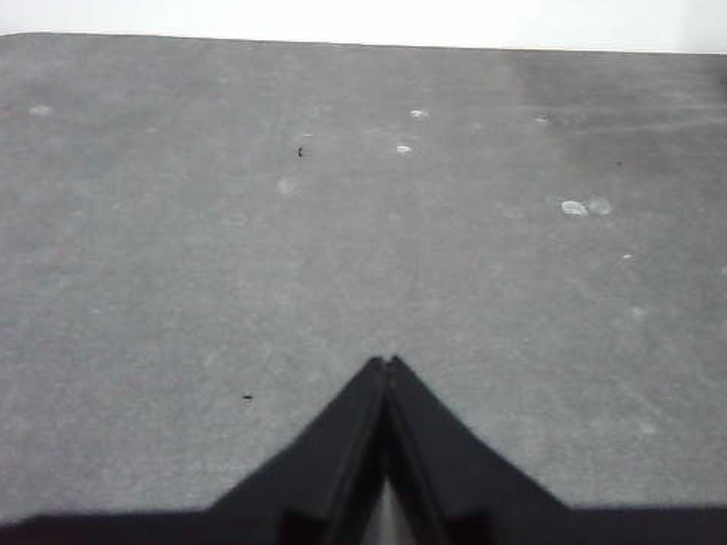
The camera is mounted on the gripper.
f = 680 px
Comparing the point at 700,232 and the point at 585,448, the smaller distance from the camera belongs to the point at 585,448.
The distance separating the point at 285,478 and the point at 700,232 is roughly 15.4 inches.
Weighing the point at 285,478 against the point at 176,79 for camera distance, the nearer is the point at 285,478.
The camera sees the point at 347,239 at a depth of 15.4 inches.
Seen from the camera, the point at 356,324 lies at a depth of 12.9 inches.
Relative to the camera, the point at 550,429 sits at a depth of 11.0 inches.
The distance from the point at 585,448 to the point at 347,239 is 7.1 inches.
